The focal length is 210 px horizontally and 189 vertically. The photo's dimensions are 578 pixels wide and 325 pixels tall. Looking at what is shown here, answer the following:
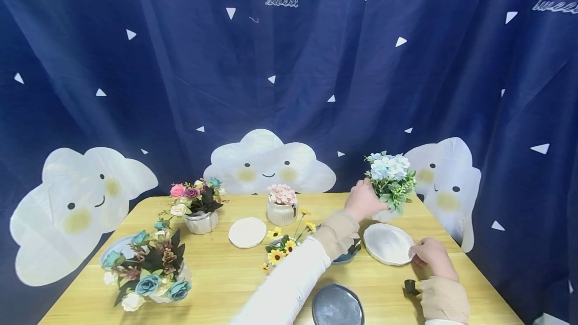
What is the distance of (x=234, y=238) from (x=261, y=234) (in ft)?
0.247

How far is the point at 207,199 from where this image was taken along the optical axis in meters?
0.612

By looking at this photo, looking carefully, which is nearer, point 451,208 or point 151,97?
point 151,97

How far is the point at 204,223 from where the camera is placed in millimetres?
595

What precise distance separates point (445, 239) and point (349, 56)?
0.620m

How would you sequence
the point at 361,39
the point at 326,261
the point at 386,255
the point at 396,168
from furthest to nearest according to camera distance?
the point at 386,255
the point at 361,39
the point at 396,168
the point at 326,261

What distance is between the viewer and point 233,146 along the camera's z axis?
2.203 feet

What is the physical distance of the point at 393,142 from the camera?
678 millimetres

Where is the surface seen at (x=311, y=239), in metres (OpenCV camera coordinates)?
(0.039, 0.164, 0.406)

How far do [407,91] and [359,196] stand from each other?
36.0 centimetres

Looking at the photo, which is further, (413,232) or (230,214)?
(230,214)

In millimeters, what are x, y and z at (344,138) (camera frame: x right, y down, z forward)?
(168, -85, 668)

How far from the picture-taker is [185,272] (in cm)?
47.5

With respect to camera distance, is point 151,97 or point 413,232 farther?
point 413,232

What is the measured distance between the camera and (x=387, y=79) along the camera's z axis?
56.3 cm

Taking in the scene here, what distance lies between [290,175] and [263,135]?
196 mm

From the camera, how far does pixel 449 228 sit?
2.129ft

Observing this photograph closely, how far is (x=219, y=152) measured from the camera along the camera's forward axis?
68.1cm

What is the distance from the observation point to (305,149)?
689 mm

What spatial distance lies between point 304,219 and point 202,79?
47.3cm

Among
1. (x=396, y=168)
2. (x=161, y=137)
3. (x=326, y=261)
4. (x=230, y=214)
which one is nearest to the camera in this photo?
(x=326, y=261)

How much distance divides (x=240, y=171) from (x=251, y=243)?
258mm

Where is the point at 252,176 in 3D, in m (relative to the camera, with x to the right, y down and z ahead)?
(-0.135, 0.054, 0.735)
